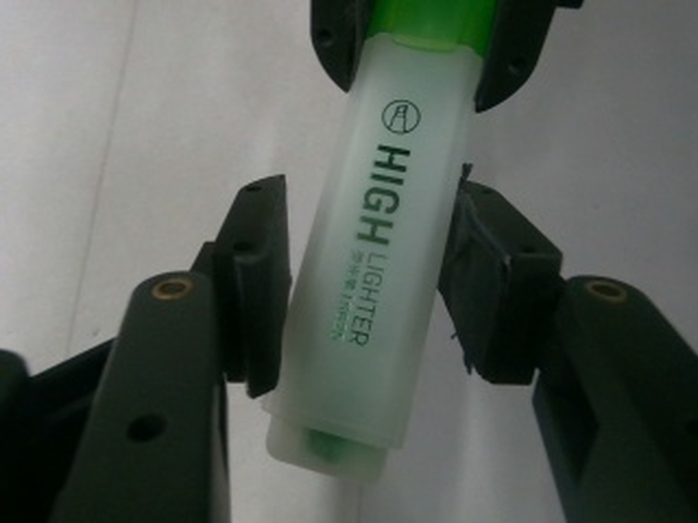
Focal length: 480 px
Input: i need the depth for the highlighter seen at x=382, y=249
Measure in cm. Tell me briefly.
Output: 7.7 centimetres from the camera.
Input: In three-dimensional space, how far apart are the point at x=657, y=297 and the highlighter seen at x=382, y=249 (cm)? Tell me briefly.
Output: 9.1 centimetres
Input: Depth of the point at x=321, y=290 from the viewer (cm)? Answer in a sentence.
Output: The depth is 7.6 centimetres.
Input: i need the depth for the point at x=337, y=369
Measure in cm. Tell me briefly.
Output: Roughly 7.3 centimetres from the viewpoint.
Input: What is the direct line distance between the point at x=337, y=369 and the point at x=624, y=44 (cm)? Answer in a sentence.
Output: I'd say 13.4 centimetres.
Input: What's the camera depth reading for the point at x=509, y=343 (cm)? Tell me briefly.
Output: Close to 6.8 centimetres.
